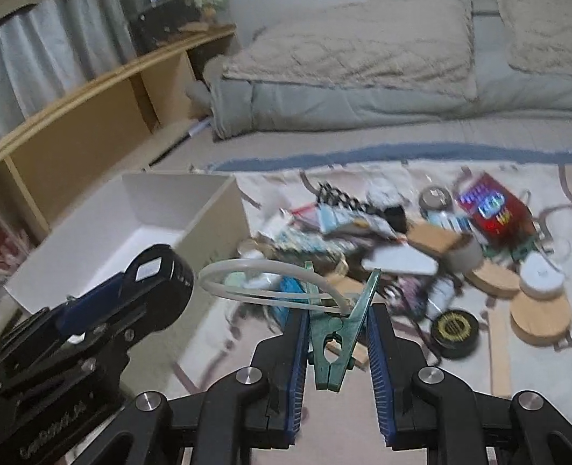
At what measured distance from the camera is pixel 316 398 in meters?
0.277

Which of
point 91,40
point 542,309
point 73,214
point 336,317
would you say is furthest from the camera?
point 91,40

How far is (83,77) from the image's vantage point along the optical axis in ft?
2.991

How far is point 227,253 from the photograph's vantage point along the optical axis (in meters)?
0.459

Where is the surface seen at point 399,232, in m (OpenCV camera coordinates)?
(0.135, 0.001, 0.381)

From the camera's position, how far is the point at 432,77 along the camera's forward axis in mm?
680

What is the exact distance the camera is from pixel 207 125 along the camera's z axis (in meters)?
1.100

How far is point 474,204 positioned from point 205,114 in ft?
3.208

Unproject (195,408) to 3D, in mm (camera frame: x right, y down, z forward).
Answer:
(-24, 42, 71)

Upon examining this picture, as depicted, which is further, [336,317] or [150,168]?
[150,168]

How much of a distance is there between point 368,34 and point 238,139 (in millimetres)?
473

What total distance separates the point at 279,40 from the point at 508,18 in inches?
27.08

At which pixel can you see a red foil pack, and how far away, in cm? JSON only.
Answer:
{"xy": [492, 208], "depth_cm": 33.6}

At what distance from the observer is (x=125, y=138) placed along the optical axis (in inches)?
42.56

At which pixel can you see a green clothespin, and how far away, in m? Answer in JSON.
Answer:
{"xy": [339, 337], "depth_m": 0.117}

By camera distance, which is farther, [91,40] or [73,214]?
[91,40]

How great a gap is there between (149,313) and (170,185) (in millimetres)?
416

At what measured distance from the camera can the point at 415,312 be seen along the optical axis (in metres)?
0.309

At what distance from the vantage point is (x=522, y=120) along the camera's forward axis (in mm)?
600
